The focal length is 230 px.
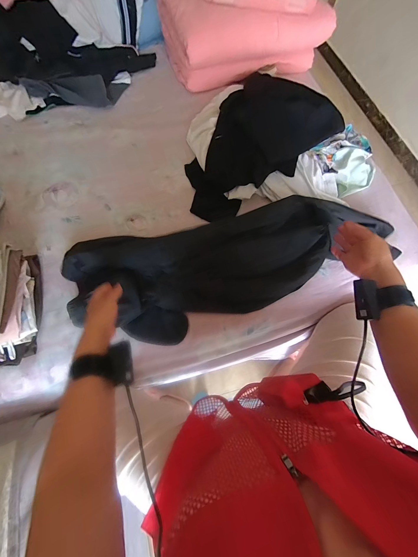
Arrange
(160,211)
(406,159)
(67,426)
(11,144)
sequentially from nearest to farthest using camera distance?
(67,426)
(160,211)
(11,144)
(406,159)

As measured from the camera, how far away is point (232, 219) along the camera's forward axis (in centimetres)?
70.8

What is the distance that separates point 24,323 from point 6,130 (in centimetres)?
79.7

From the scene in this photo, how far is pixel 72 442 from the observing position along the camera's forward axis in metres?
0.304

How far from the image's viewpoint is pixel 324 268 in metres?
0.667

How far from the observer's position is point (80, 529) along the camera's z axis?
0.839 feet

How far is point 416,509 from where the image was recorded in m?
0.192

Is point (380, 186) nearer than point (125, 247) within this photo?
No

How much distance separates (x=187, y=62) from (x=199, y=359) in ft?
3.334

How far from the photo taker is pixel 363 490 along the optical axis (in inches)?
8.55

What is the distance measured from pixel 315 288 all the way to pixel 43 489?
659 mm

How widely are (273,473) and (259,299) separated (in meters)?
0.459

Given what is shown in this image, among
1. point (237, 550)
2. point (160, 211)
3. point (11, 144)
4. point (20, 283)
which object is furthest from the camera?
point (11, 144)

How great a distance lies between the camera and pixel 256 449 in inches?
12.23

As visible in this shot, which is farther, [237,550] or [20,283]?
[20,283]

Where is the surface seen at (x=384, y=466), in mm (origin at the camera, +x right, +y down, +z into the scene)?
(175, 187, 233)

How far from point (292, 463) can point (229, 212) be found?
605mm

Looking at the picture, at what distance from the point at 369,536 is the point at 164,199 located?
78.0cm

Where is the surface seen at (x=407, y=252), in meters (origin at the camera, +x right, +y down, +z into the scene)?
(0.587, -0.076, 0.690)

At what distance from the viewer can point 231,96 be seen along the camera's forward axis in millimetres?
752

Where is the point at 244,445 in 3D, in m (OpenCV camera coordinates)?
(0.049, 0.233, 0.326)

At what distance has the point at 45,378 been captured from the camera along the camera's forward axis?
0.612 metres

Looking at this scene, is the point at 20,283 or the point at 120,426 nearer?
the point at 120,426
